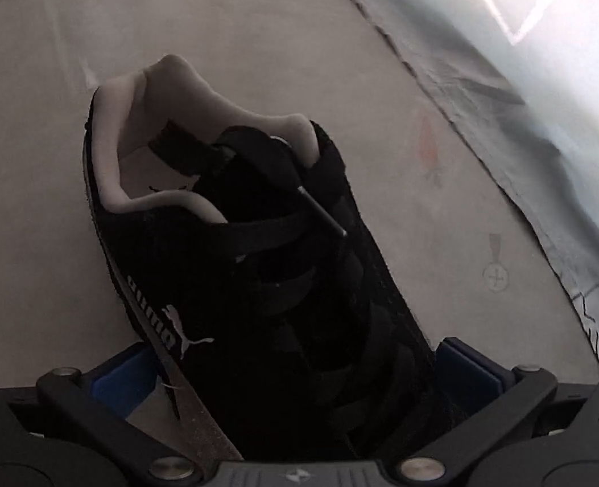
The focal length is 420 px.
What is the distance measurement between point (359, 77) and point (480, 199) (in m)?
0.125

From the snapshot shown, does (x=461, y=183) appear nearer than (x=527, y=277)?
No

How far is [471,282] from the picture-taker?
0.218 metres

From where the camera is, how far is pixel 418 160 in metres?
0.257

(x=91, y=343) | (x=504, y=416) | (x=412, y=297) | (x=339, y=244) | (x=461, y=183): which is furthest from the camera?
(x=461, y=183)

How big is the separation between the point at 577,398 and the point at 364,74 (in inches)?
10.85

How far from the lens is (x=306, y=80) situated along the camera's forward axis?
0.286m

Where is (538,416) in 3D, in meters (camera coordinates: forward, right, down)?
(0.070, 0.048, 0.034)

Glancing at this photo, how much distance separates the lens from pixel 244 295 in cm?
11.0

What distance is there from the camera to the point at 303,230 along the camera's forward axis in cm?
11.7

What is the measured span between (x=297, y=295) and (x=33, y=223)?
0.601 ft

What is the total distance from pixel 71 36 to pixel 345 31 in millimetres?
238

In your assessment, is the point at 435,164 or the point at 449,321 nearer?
the point at 449,321

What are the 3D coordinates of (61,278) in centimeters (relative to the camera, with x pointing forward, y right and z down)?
(19.6, -12.3, 1.8)

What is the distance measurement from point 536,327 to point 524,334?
0.010m

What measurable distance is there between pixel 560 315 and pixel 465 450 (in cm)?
19.6

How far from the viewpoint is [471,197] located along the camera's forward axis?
247 mm

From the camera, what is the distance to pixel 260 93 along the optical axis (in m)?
0.275

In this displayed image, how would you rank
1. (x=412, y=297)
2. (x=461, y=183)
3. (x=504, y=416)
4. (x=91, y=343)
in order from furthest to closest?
1. (x=461, y=183)
2. (x=412, y=297)
3. (x=91, y=343)
4. (x=504, y=416)

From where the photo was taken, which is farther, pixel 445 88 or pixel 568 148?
pixel 445 88

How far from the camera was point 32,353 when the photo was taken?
0.175 m

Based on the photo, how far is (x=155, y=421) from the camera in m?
0.167

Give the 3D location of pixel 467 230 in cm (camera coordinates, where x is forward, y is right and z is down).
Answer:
(23.4, 9.7, -0.8)
